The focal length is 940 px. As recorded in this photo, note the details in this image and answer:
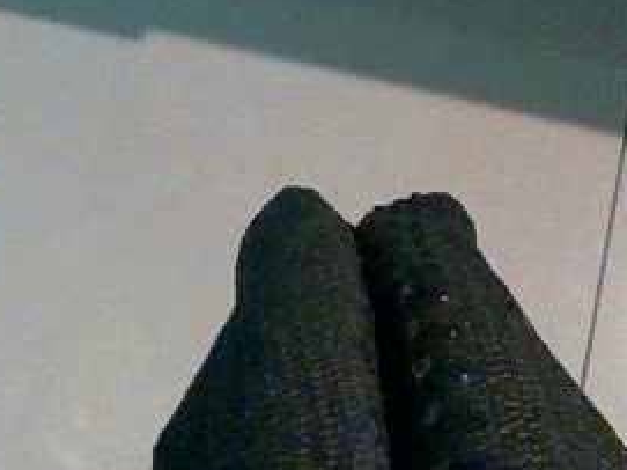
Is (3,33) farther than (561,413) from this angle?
Yes

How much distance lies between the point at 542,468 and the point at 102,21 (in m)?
0.651

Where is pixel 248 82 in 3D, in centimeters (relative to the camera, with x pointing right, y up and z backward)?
(-4.8, 11.0, -66.2)

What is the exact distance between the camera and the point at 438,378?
0.067 metres

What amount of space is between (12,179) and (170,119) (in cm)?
12.0

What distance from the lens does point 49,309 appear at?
64.8cm

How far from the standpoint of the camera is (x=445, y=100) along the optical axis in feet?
2.167

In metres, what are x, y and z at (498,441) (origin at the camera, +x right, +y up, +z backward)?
(0.012, -0.014, -0.063)

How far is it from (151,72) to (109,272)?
0.145m

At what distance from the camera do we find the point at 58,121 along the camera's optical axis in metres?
0.661

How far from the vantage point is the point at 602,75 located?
66.1cm

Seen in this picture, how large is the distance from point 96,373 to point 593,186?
0.370 m

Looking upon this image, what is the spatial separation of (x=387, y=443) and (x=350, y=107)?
606 millimetres

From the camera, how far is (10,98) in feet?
2.175

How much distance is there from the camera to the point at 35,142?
0.660m

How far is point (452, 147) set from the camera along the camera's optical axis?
2.159ft

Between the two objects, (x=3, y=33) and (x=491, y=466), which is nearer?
(x=491, y=466)

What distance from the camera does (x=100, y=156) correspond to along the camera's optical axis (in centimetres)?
65.9

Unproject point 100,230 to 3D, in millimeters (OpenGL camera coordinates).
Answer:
(-151, 4, -654)

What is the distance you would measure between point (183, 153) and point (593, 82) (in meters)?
0.297
